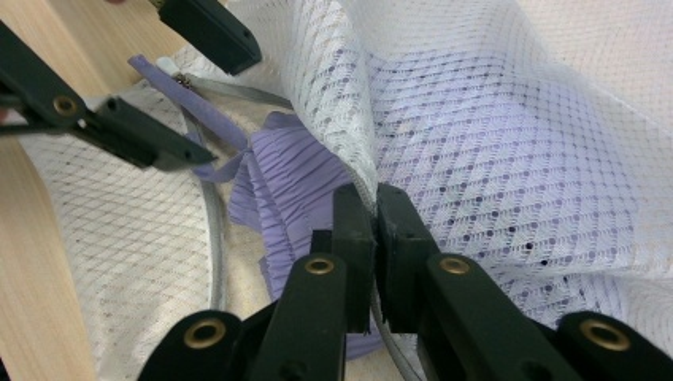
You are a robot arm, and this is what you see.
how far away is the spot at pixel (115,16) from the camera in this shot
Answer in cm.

The spot at pixel (115,16) sits about 24.4 centimeters away.

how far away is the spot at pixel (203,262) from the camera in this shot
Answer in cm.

The spot at pixel (203,262) sits about 18.0 centimeters away.

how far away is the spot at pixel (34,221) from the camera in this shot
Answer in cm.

The spot at pixel (34,221) sits about 19.0 centimeters away.

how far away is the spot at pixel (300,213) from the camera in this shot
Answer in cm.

The spot at pixel (300,213) sits about 13.7 centimeters away.

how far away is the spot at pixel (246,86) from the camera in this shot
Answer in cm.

The spot at pixel (246,86) sits about 21.0 centimeters away.

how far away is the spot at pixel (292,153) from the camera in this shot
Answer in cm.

The spot at pixel (292,153) sits about 14.9 centimeters away.

